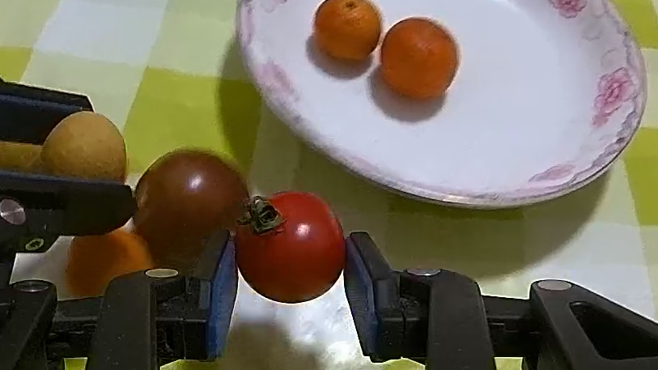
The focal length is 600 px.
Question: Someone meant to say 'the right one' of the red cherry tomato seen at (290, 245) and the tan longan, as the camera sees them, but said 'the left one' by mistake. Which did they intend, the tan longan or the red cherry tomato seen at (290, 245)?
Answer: the red cherry tomato

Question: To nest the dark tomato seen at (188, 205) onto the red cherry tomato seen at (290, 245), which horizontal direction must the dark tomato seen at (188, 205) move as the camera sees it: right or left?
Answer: right

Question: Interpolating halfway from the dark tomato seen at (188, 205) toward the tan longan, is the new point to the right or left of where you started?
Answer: left

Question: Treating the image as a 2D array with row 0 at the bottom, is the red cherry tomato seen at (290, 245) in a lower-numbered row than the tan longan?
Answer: yes

